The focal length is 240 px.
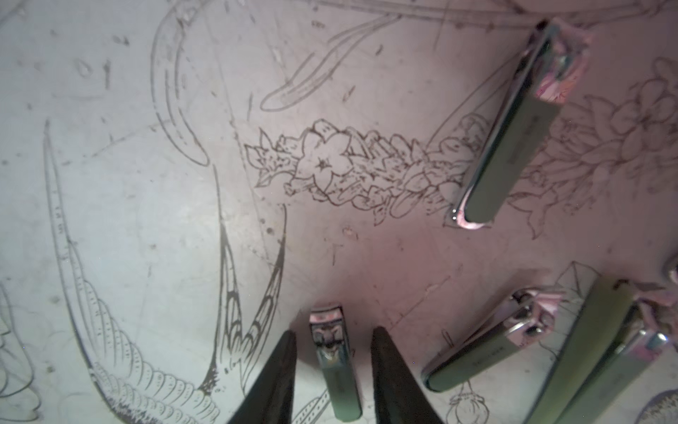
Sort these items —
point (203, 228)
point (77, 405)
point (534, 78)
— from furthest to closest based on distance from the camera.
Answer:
point (77, 405), point (203, 228), point (534, 78)

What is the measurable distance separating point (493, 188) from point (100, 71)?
126 millimetres

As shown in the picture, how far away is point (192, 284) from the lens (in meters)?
0.090

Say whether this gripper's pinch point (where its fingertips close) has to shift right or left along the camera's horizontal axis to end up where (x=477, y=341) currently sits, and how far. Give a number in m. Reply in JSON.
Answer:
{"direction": "right", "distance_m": 0.053}

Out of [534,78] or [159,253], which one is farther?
[159,253]

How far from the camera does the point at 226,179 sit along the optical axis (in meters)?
0.080

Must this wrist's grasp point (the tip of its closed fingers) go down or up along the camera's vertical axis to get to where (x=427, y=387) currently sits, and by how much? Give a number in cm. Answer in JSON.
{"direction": "down", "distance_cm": 2.0}

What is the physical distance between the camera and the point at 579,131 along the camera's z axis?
0.076 metres

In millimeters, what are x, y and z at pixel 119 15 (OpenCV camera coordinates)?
(-62, -52, 69)

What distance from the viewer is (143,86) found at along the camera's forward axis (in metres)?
0.073

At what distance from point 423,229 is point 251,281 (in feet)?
0.216

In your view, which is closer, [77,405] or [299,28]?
[299,28]

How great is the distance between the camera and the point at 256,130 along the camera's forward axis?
0.076 m

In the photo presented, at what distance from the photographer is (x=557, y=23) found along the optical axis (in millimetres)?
62

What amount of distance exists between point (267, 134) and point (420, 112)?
4.9cm

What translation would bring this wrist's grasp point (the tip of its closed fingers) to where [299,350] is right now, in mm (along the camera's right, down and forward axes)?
(-15, 4, 2)

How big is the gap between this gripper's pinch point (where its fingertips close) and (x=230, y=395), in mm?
54

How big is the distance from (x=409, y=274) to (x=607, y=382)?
8.3 centimetres

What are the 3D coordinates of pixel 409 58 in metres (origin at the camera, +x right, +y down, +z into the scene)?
(0.023, -0.041, 0.071)

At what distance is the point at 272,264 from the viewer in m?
0.088

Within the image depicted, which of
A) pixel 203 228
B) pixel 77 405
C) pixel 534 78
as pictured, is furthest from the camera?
pixel 77 405

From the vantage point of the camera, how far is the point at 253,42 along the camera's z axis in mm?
70

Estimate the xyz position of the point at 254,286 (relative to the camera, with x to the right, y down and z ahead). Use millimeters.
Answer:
(-30, 28, 91)

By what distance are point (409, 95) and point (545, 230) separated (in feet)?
0.218

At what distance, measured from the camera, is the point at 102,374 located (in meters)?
0.101

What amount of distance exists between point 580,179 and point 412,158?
0.057m
